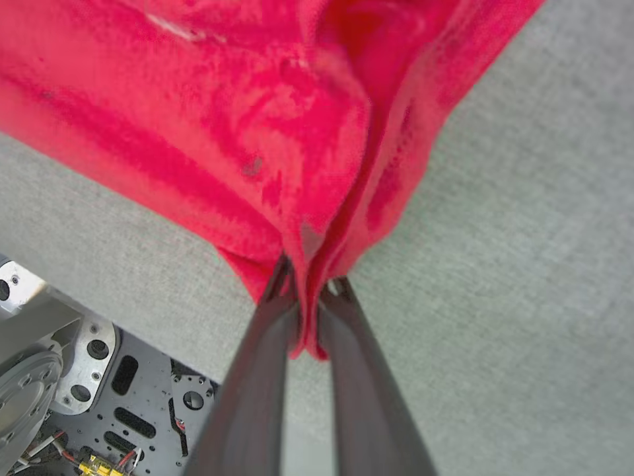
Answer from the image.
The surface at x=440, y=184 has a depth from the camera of 9.8 cm.
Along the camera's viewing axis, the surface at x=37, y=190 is 12.4 cm out.
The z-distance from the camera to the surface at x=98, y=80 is 9.9 cm.
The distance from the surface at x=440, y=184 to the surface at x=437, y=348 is 5.9 cm.
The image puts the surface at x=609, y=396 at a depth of 11.3 cm.
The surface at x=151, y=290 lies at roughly 13.3 cm from the camera.
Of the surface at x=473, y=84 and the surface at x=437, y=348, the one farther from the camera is the surface at x=437, y=348.
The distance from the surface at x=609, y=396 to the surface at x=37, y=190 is 22.8 cm.
